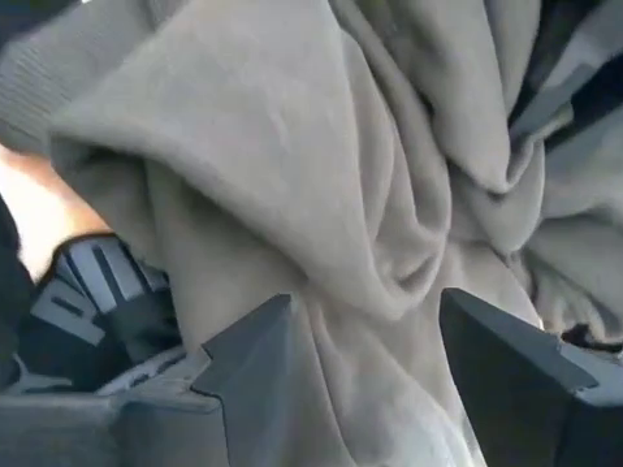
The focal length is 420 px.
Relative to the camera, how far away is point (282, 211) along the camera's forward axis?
0.11m

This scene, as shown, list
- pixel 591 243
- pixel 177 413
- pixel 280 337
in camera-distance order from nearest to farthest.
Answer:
pixel 177 413 < pixel 280 337 < pixel 591 243

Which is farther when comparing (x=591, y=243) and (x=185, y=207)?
(x=591, y=243)

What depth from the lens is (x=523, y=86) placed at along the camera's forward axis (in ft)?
0.52

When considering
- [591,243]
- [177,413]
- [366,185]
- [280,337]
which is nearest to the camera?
[177,413]

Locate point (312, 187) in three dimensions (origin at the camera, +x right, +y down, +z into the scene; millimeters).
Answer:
(0, -12, 112)

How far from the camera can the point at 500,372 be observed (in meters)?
0.07

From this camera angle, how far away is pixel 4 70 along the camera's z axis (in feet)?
0.37

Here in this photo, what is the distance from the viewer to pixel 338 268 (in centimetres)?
11.7

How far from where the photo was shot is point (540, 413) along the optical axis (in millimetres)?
63

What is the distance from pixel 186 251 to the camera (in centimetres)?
11.7

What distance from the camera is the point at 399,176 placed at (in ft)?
0.46

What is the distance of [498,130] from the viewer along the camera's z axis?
5.84 inches

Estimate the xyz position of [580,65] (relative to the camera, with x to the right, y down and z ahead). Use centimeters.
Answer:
(9.7, -6.1, 14.8)

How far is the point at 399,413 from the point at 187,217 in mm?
91

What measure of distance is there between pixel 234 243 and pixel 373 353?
0.06 meters

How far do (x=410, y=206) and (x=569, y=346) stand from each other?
0.08 metres

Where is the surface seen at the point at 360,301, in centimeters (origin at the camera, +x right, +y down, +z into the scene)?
(1.5, 2.0, 12.6)

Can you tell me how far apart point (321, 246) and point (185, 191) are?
0.04 meters

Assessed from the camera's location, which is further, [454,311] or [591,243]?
[591,243]

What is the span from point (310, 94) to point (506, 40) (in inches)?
3.23

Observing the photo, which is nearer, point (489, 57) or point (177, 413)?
point (177, 413)
